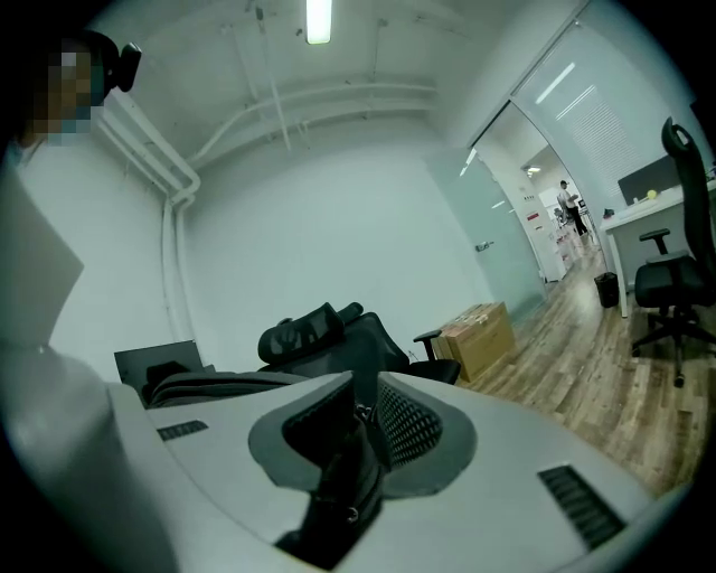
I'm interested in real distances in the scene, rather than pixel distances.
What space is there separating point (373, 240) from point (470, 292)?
4.402ft

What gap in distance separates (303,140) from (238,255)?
5.935 feet

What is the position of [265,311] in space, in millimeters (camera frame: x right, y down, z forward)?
(-923, 221, 1539)

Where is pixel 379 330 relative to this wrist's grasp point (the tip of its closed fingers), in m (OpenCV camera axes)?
(0.188, 0.327, 1.417)

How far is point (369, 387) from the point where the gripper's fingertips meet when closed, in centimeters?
47.7

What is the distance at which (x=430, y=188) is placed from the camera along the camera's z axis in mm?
2000

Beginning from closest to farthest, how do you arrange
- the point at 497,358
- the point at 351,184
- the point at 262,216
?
the point at 497,358
the point at 262,216
the point at 351,184

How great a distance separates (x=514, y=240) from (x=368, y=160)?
230.4 centimetres

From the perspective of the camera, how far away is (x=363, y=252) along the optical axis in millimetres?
1774

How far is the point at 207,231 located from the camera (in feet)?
5.02

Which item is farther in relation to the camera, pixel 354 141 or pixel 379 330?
pixel 354 141

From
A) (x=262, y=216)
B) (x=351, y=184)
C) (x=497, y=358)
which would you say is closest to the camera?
(x=497, y=358)

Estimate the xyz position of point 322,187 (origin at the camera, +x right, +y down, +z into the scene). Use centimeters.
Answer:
(-44.2, -121.0, 182.4)

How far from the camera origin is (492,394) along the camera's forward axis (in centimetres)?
105.7

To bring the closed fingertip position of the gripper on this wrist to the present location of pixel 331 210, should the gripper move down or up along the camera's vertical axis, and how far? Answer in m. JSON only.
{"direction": "up", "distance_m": 0.929}

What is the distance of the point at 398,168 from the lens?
2.00 m

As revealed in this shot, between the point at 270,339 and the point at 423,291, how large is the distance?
1.59m

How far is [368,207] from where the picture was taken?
6.088 ft

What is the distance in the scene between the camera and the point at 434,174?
6.612ft

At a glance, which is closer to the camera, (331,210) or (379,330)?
(379,330)

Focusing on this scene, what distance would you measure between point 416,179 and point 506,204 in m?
1.41

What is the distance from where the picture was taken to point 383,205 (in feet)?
6.18

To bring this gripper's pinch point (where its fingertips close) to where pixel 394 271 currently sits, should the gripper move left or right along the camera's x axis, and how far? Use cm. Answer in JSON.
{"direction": "right", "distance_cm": 37.5}

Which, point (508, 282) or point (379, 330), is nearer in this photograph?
point (379, 330)

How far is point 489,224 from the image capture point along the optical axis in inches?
75.08

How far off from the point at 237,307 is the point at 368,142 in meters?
2.74

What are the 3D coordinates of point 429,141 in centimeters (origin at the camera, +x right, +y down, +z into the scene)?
(114.2, -244.3, 217.4)
